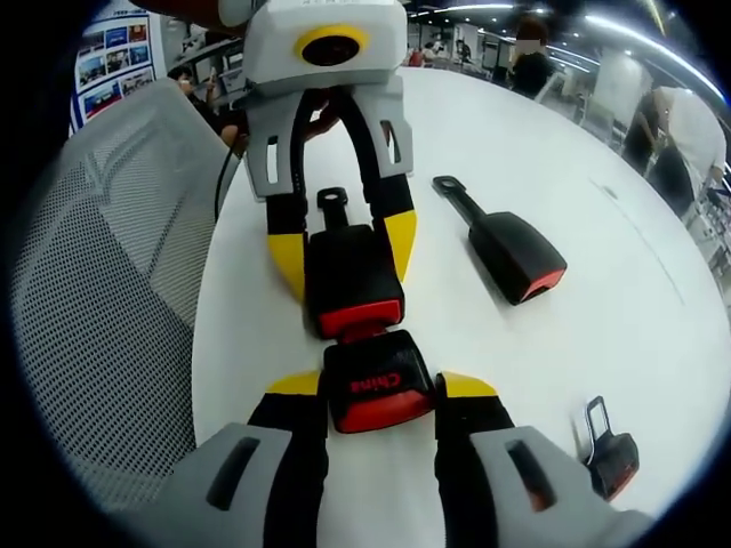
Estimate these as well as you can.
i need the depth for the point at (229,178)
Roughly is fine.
Roughly 27 cm.
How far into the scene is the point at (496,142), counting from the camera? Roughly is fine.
Roughly 33 cm.
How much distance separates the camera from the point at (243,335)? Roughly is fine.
Roughly 14 cm.
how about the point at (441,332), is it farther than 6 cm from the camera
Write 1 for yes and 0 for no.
1
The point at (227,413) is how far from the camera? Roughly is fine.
Roughly 11 cm.
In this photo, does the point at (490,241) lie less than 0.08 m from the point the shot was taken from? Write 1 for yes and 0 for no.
0
